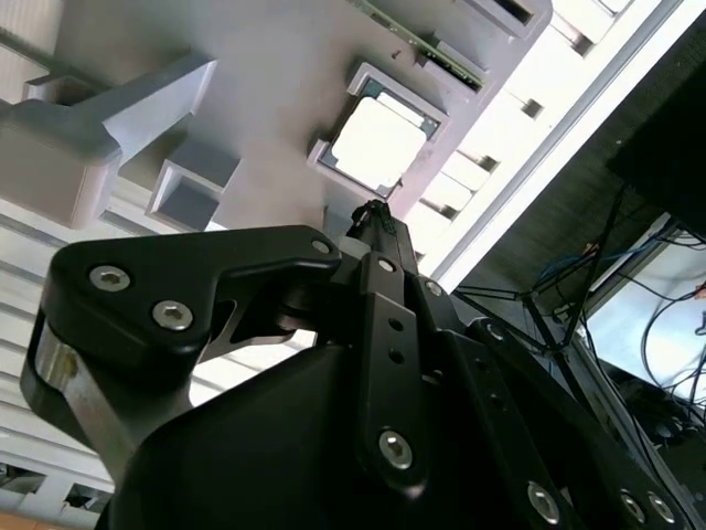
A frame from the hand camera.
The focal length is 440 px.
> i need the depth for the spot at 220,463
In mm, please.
Roughly 59 mm from the viewpoint.
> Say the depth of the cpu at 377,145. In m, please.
Close to 0.244 m.
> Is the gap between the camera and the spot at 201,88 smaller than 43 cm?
yes
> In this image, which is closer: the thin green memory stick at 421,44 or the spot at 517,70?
It's the thin green memory stick at 421,44.
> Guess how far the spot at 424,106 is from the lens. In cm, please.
It's 23.6 cm away.
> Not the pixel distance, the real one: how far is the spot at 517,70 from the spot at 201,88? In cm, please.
That's roughly 17.6 cm.
